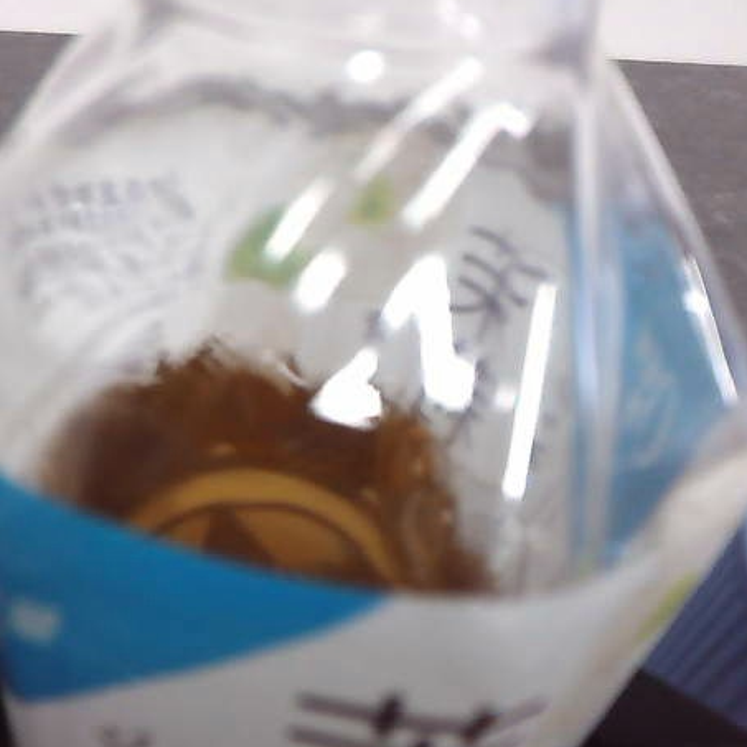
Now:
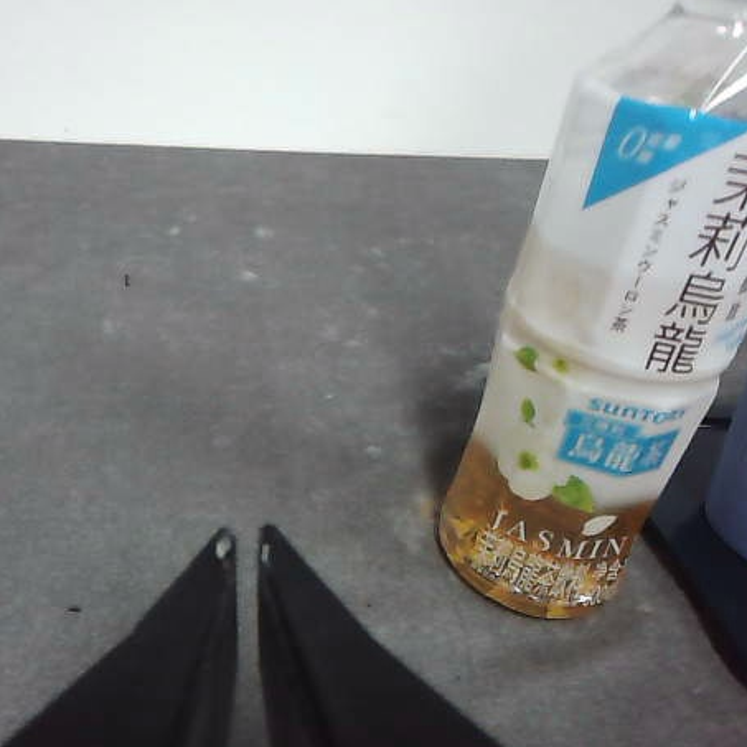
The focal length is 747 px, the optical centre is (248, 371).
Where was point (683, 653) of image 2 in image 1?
out of view
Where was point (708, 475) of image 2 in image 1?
hidden
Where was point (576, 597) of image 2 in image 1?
out of view
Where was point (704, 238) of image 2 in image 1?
out of view
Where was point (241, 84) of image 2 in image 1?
out of view
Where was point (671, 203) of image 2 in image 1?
out of view
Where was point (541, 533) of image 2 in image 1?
out of view
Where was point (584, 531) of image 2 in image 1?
out of view
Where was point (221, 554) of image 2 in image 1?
on the gripper
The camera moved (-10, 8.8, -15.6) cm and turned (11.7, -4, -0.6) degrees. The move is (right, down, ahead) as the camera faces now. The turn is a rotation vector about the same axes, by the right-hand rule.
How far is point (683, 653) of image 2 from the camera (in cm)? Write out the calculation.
In image 1: out of view, so can't triangulate
Depth: about 25.5 cm
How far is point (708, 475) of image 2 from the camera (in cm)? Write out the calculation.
In image 1: hidden, so can't triangulate
Depth: about 32.7 cm
